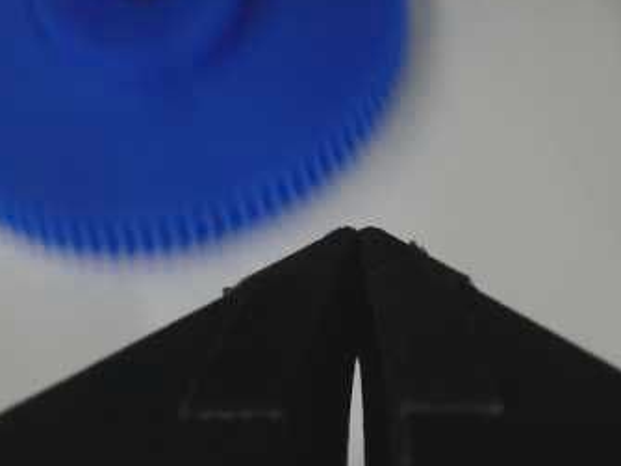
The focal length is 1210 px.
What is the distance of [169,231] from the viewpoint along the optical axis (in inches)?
13.52

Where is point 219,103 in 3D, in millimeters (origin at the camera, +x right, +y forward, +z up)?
(-27, 355, 38)

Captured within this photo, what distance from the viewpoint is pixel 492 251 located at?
1.090ft

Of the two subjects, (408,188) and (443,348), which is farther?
(408,188)

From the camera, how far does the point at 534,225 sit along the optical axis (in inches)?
13.14

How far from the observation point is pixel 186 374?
10.1 cm

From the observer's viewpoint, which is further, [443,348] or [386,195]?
[386,195]

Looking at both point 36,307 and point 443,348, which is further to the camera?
point 36,307

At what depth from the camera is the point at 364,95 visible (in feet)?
1.146

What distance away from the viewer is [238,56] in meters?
0.361

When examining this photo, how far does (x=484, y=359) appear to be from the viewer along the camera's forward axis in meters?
0.102

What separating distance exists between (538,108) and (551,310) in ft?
0.212

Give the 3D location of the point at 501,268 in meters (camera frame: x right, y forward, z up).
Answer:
(0.052, 0.330, -0.010)

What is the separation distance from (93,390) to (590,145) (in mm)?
266

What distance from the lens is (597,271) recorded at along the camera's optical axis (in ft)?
1.064

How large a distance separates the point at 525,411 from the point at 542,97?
0.270 meters

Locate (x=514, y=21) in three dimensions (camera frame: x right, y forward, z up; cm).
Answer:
(6.2, 36.6, 6.5)

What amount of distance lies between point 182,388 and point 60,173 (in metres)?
0.261

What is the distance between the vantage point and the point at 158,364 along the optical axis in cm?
10.3

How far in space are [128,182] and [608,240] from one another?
5.37 inches
